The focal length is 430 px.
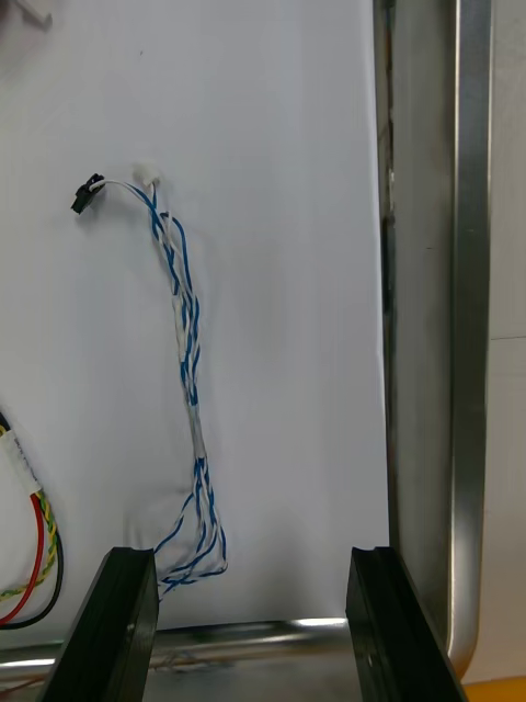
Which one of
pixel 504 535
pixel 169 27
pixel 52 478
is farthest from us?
pixel 504 535

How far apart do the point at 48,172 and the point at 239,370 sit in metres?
0.090

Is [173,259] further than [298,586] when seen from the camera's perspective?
No

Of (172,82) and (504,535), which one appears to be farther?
(504,535)

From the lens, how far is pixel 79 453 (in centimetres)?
15.6

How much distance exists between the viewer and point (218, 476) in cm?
16.1

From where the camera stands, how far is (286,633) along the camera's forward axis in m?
0.169

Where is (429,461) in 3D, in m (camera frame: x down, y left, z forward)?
(0.038, -0.060, 0.147)

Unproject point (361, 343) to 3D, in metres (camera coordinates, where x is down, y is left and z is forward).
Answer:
(-0.002, -0.039, 0.156)

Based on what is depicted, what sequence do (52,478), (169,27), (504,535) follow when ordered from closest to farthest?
(169,27) < (52,478) < (504,535)

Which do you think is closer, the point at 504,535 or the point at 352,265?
the point at 352,265

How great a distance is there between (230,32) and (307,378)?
116mm

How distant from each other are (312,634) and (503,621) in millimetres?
86

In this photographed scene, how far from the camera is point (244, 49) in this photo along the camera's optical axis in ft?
0.450

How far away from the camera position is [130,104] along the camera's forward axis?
138 millimetres

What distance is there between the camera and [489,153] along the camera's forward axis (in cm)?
11.9

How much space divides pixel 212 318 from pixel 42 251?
0.198ft

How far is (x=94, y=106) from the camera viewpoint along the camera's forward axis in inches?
5.39

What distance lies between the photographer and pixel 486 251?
0.407 ft

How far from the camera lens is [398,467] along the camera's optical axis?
16.2cm

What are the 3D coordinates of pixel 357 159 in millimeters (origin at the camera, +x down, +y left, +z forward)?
(-64, -35, 145)

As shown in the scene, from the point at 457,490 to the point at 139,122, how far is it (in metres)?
0.156
